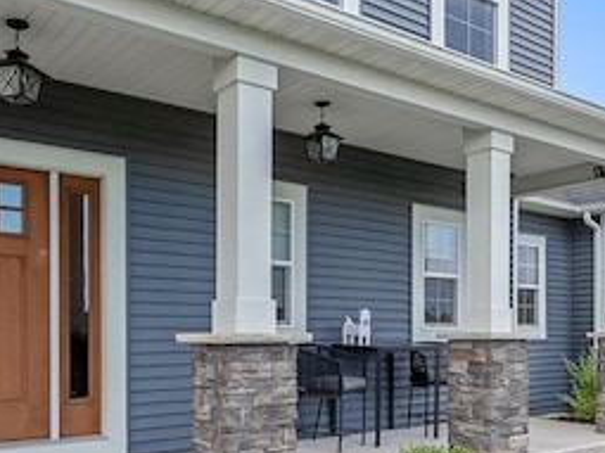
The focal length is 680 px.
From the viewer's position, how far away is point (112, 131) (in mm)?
5487

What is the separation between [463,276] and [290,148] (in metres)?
2.57

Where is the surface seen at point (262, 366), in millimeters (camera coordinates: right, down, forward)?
(-221, 819, 3920)

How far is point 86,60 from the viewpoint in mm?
4913

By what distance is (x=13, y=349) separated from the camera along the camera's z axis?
199 inches

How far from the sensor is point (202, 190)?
5832 mm

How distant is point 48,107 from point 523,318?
6024mm

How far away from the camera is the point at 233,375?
3835mm

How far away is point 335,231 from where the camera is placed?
658 cm

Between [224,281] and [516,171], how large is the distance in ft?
14.6

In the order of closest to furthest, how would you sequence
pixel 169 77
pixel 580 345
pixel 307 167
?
pixel 169 77
pixel 307 167
pixel 580 345

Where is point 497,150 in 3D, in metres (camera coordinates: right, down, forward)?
(1.56, -0.59, 5.44)

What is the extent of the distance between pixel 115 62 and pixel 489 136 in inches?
109

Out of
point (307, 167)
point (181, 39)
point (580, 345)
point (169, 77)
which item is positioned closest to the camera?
point (181, 39)

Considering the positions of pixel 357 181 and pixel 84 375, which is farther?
pixel 357 181

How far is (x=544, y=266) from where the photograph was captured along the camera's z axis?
28.7ft

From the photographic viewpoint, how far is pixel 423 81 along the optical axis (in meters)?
5.04

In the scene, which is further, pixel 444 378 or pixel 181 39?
pixel 444 378

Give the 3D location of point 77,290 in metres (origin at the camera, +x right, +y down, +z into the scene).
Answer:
(-1.66, 0.51, 5.32)

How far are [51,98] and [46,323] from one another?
161cm

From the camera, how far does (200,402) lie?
13.2 ft

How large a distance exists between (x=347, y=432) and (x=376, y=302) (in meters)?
1.33

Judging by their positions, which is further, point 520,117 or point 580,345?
point 580,345
